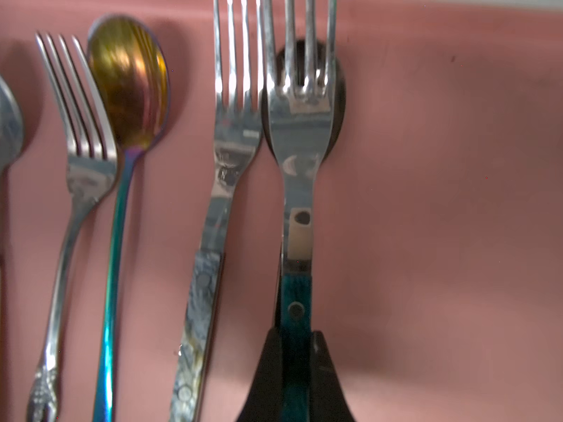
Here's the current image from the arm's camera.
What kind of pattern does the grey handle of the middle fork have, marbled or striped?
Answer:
Marbled
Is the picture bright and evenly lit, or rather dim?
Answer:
It is rather dim, with the lower part and right side looking darker.
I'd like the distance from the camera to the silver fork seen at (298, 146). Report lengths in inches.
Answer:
Its depth is about 3.8 in.
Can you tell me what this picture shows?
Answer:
Several forks and spoons are laid out on a pink surface, with dark gripper fingers visible at the bottom edge.
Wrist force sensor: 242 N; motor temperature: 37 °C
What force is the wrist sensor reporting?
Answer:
The wrist sensor is reporting a force of 242 N.
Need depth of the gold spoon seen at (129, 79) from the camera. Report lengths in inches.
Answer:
4.4 in, roughly.
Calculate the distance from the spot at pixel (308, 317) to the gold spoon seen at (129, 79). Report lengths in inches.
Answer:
They're about 4.8 in apart.
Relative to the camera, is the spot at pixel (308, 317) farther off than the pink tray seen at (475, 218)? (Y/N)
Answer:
N
